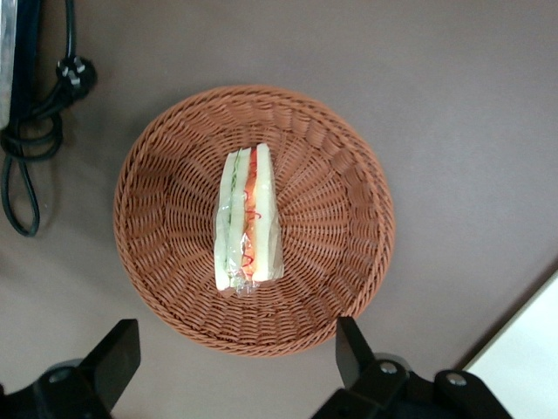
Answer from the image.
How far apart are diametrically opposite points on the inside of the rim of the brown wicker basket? 276mm
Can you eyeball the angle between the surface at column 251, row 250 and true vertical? 49 deg
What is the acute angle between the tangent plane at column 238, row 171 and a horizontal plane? 53 deg
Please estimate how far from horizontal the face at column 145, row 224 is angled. 61 deg
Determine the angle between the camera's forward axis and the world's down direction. 14 deg
